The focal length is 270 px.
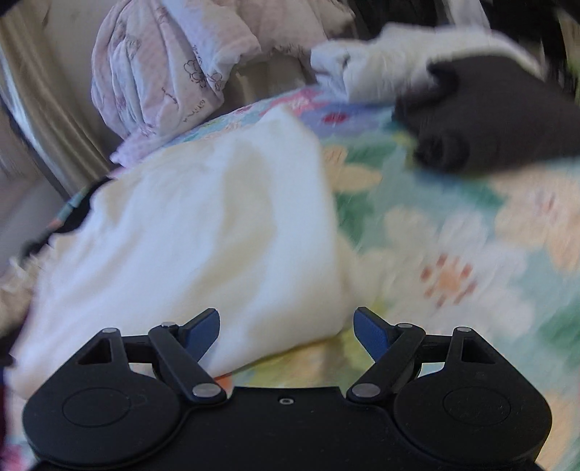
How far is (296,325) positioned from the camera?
16.6cm

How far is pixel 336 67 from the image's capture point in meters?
0.380

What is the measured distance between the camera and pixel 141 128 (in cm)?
64.3

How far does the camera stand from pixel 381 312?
18.6 cm

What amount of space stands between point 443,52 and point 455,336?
51.2cm

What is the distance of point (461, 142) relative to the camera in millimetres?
212

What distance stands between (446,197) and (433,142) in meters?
0.060

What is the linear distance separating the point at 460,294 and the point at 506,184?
0.153 meters

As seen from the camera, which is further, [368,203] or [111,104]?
[111,104]

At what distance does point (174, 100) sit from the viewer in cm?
61.9

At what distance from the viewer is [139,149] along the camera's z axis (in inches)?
25.73

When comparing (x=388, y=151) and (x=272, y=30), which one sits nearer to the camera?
(x=388, y=151)

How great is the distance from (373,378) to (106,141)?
1569 mm

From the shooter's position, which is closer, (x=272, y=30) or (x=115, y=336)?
(x=115, y=336)

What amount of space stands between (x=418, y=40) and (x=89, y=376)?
65.7 cm

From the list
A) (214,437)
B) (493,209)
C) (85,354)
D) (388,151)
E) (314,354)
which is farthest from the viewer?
(388,151)

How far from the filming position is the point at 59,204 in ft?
3.360

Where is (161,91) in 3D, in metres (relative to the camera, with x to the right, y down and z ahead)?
(-0.356, -0.458, 0.615)

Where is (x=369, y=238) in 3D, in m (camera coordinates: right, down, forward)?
(0.075, -0.011, 0.233)

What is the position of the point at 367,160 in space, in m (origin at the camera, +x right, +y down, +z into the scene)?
(0.102, -0.113, 0.310)

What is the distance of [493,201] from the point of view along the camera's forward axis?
207 millimetres

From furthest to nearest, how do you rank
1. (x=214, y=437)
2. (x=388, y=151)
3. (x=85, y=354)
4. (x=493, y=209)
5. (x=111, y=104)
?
(x=111, y=104) → (x=388, y=151) → (x=493, y=209) → (x=85, y=354) → (x=214, y=437)

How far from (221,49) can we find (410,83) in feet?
1.476
